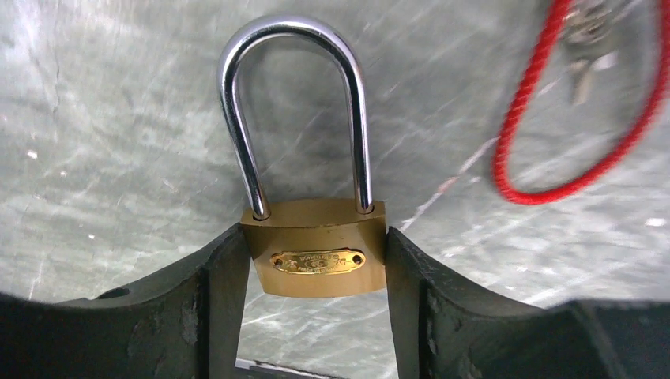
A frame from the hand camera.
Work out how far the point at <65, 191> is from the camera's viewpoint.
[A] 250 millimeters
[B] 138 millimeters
[B] 138 millimeters
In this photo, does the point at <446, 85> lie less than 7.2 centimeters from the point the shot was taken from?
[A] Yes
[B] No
[B] No
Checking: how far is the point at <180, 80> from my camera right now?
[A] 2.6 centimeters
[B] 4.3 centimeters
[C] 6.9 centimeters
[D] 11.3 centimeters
[D] 11.3 centimeters
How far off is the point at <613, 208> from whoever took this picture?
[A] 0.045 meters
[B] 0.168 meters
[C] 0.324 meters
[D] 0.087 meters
[B] 0.168 meters
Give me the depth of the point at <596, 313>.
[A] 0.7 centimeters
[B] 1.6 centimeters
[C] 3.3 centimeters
[C] 3.3 centimeters
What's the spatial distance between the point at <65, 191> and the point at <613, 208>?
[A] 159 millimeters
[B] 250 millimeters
[B] 250 millimeters
